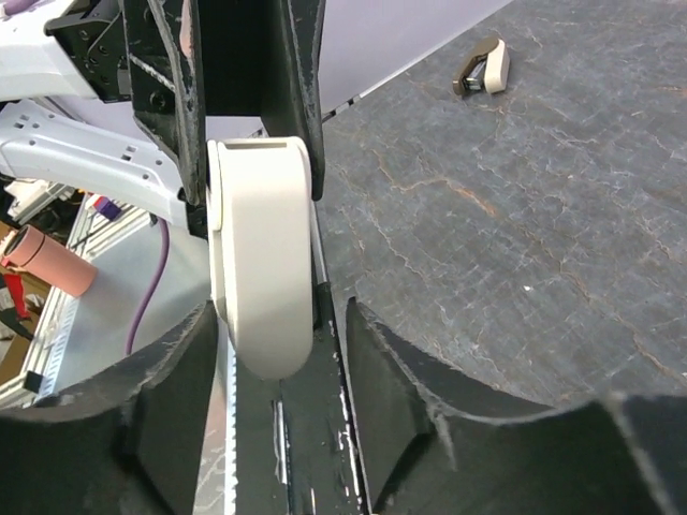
<question>The gripper tips — how far from the stapler at pixel x=482, y=75? Answer in centimetres. Roughly is fine. Answer in JSON.</question>
<answer>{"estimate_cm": 44}</answer>
